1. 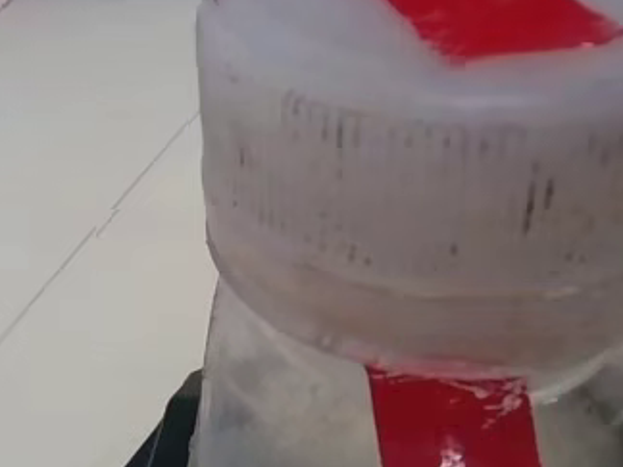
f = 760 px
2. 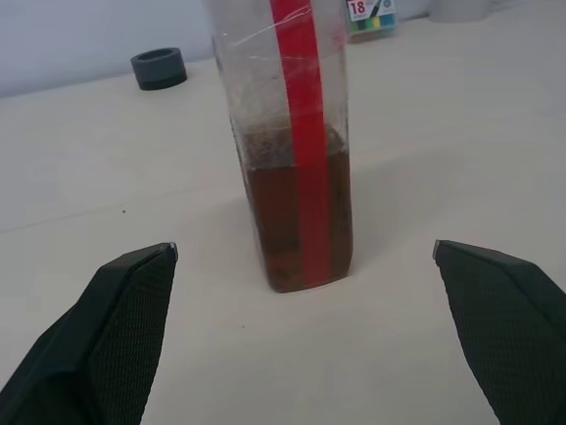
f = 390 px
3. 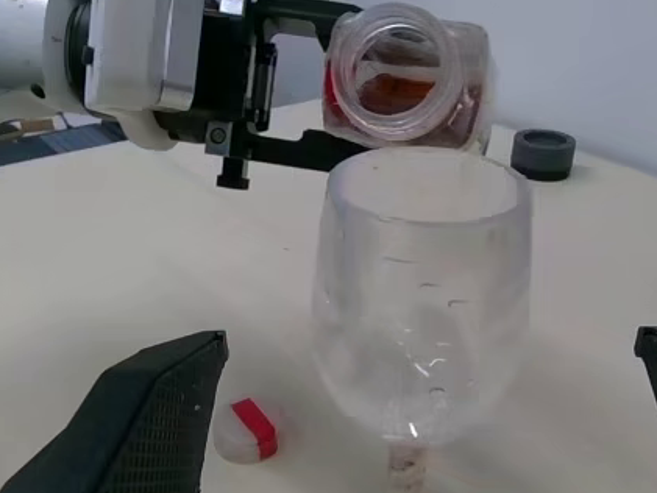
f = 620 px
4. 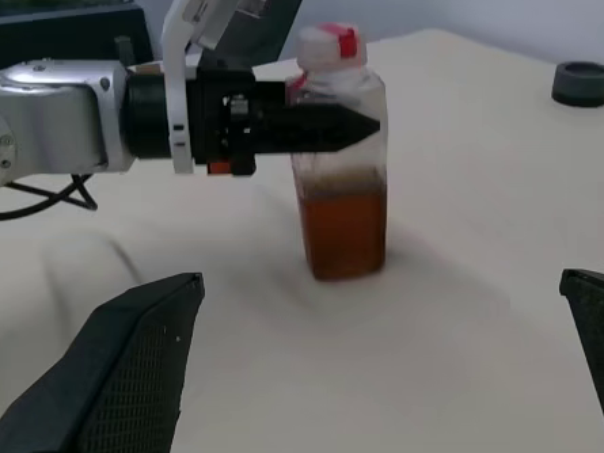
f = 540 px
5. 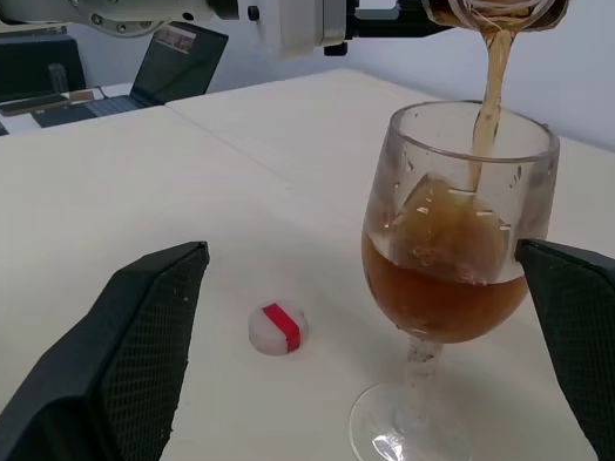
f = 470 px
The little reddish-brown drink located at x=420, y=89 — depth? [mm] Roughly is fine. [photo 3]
225
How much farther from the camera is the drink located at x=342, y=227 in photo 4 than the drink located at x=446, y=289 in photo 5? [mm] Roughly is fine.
175
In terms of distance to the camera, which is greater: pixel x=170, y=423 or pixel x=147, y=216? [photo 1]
pixel x=147, y=216
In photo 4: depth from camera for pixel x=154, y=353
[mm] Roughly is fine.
77
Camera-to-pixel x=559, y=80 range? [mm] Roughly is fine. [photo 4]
620
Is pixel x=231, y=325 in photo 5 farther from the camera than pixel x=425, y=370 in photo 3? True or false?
True
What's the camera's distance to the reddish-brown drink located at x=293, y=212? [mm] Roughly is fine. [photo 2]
168
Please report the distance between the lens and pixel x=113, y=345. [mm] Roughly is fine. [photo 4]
69
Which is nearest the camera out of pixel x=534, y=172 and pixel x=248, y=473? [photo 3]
pixel x=248, y=473
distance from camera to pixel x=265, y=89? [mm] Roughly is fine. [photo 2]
143
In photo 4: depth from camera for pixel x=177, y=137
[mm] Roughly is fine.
307
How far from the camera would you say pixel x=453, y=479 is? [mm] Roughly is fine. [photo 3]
291
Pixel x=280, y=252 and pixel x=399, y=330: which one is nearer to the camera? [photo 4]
pixel x=399, y=330
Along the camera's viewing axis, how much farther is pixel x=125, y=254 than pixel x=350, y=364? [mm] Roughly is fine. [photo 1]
282
